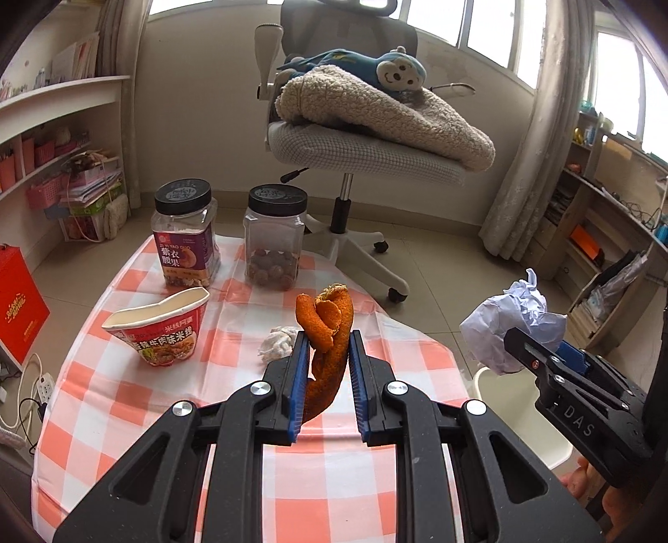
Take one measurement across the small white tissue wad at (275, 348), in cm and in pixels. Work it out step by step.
Real span ≈ 5.8 cm
Edge pixels: (267, 363), (289, 326)
Span in pixels = √((289 - 267)² + (363 - 326)²) = 43 px
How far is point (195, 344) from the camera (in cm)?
30.9
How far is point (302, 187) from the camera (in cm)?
122.7
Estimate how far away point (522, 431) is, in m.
0.364
